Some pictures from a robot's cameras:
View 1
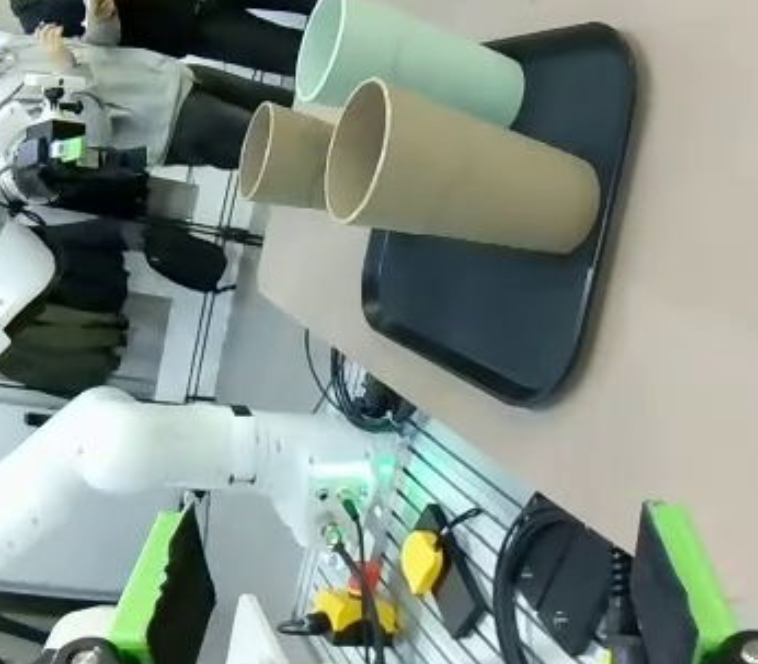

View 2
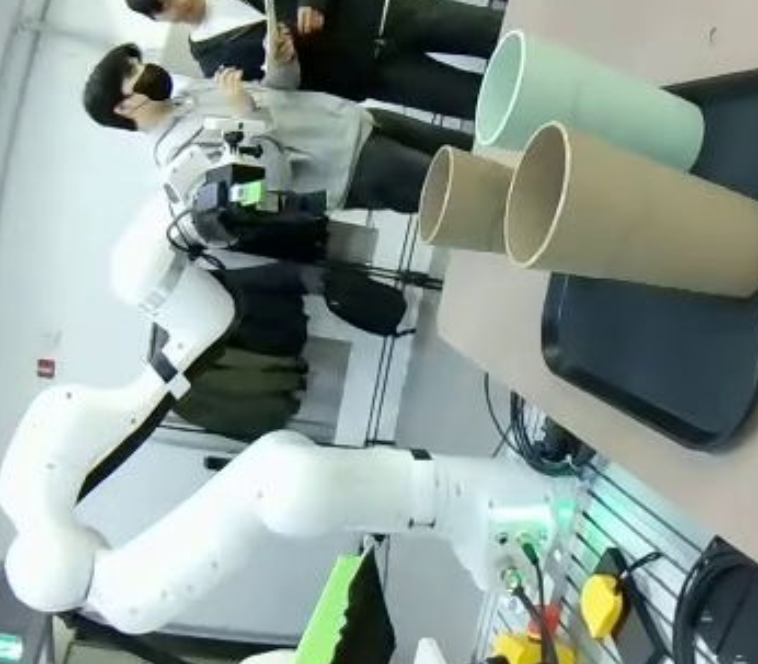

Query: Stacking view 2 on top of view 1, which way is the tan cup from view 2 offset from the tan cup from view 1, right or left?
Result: Right
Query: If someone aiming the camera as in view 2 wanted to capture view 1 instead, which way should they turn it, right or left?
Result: Right
